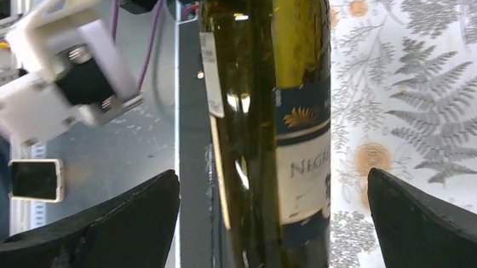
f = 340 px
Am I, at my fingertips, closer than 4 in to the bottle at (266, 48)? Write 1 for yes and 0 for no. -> 1
